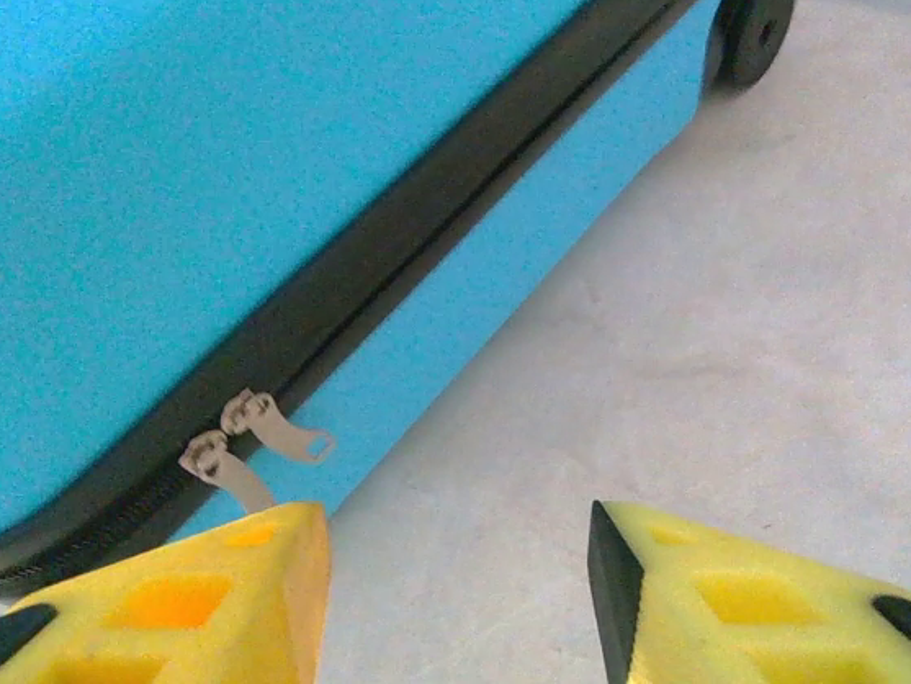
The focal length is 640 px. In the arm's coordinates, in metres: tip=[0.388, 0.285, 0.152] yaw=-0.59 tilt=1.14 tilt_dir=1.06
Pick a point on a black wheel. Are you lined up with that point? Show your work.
Black wheel: pixel (751, 22)
Where the gripper would land if it went straight down: (541, 679)
Gap right in the picture ≈ 0.127 m
Gap up in the picture ≈ 0.252 m
Picture right, in the arm's axes = (cos(yaw), sin(yaw)) = (cos(-0.59), sin(-0.59)) = (0.831, -0.556)
Picture up, in the arm's axes = (-sin(yaw), cos(yaw)) = (0.556, 0.831)
Move = gap right × picture right + gap up × picture up = 0.127 × (0.831, -0.556) + 0.252 × (0.556, 0.831) = (0.246, 0.139) m
Target = tip + move = (0.388, 0.285) + (0.246, 0.139) = (0.634, 0.424) m
Length of the move = √(0.246² + 0.139²) = 0.283 m
Lined up (within 0.02 m)? 0.283 ≥ 0.02, so no
